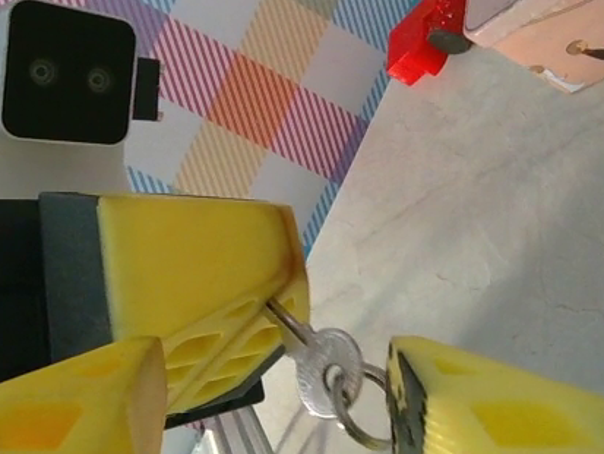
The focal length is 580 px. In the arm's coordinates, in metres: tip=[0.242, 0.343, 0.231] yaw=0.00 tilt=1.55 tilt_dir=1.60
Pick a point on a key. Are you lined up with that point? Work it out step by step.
Key: pixel (318, 371)
Where the gripper would land if lowered vertically: (341, 393)
Error right in the image ≈ -0.002 m
Error up in the image ≈ 0.005 m
Image right, in the arm's axes = (cos(yaw), sin(yaw)) = (cos(0.00), sin(0.00)) = (1.000, 0.000)
Image up, in the arm's axes = (-sin(yaw), cos(yaw)) = (0.000, 1.000)
Move = error right × image right + error up × image up = -0.002 × (1.000, 0.000) + 0.005 × (0.000, 1.000) = (-0.002, 0.005) m
New position = tip + move = (0.242, 0.343) + (-0.002, 0.005) = (0.240, 0.348) m
Distance to move = √((-0.002)² + 0.005²) = 0.005 m
Lined up (within 0.02 m)? 0.005 < 0.02, so yes
